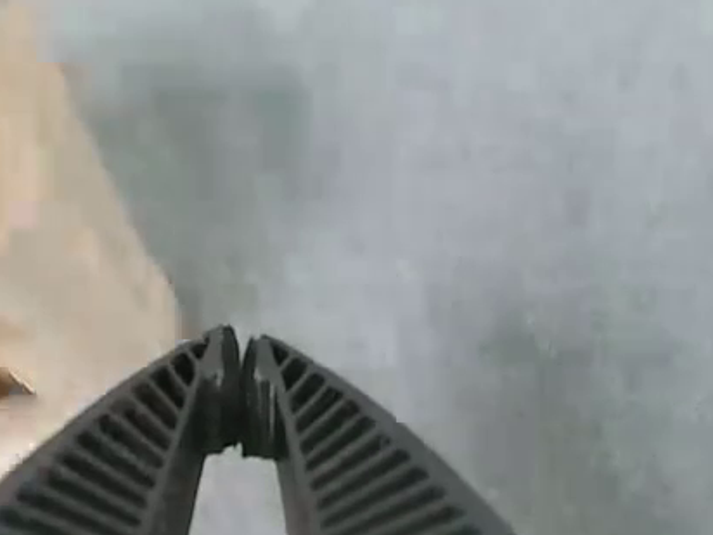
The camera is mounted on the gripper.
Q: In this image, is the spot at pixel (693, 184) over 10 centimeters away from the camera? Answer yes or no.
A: Yes
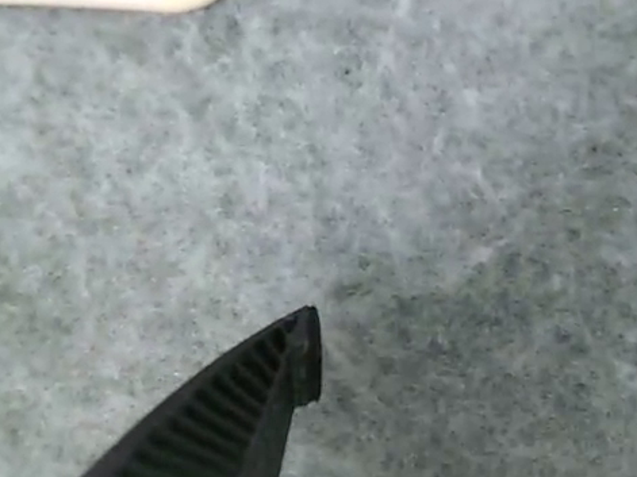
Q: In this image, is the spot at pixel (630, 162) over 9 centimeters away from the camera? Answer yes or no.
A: Yes
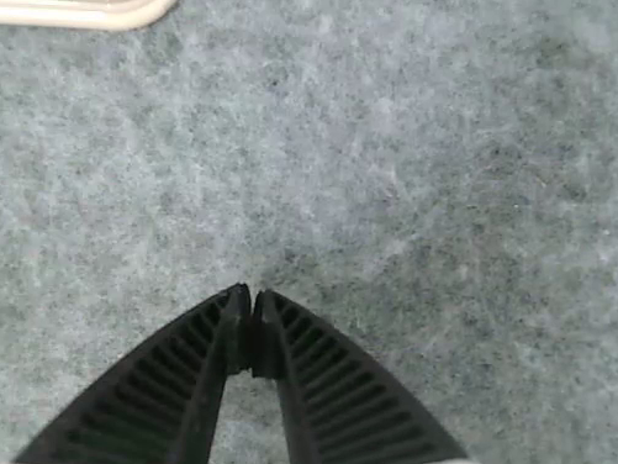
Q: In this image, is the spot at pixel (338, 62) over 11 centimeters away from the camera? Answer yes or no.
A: Yes
